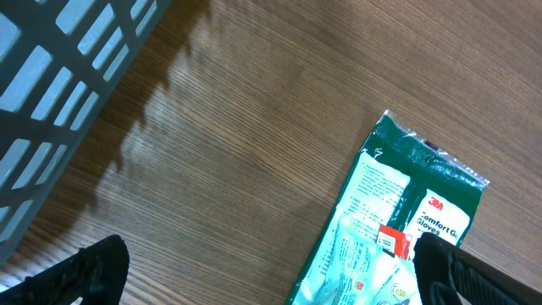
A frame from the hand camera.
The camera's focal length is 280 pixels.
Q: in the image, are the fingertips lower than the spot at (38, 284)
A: No.
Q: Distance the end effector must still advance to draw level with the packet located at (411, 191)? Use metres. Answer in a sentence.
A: The approach depth from the fingertips to the packet located at (411, 191) is about 0.144 metres.
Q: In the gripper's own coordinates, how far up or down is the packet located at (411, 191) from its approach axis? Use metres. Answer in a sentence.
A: The up/down move of the end effector in its own frame that lines it up with the packet located at (411, 191) is 0.072 metres down.
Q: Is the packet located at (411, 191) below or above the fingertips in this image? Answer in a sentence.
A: In the image, the packet located at (411, 191) is above the fingertips.
